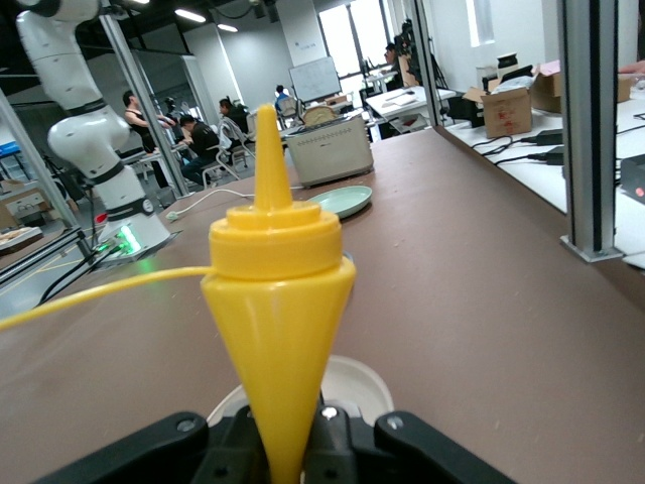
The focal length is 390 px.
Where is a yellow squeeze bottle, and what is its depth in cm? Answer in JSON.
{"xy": [276, 292], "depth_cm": 10.3}
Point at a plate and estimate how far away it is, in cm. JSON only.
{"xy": [339, 197], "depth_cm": 104.0}
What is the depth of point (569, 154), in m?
0.481
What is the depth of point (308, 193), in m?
1.229
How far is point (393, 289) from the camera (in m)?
0.577
